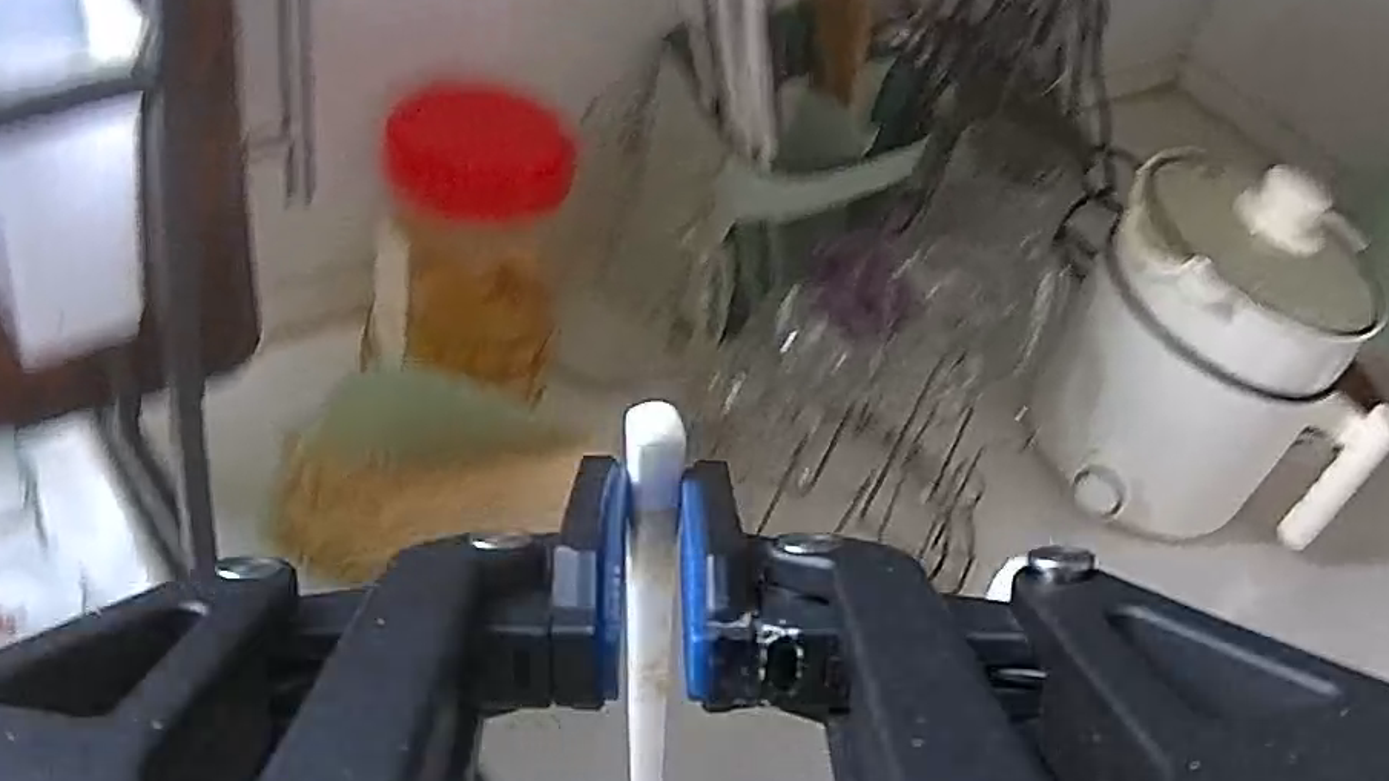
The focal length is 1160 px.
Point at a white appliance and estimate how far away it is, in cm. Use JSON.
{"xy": [1214, 326], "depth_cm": 56.3}
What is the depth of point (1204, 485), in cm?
61.7
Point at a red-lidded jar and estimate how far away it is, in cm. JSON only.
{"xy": [482, 160], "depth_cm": 51.9}
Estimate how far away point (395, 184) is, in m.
0.526
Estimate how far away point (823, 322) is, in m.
0.543
